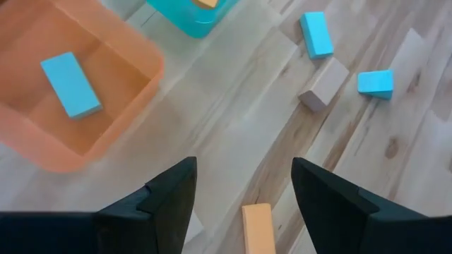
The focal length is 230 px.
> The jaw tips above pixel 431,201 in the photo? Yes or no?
yes
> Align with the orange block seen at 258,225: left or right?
right
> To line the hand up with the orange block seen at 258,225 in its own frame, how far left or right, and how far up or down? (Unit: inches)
right 0.9 in; down 4.9 in
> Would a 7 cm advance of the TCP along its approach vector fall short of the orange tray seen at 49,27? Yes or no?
yes
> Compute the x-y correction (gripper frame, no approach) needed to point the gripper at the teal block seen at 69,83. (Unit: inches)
left 6.4 in; up 0.9 in
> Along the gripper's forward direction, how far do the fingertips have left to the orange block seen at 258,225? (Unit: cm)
9.9 cm
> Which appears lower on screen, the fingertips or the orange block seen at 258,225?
the orange block seen at 258,225
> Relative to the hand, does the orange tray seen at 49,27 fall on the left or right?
left
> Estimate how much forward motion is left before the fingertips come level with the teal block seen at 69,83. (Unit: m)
0.123 m
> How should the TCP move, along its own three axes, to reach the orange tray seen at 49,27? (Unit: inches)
left 7.7 in; up 2.9 in; forward 6.3 in
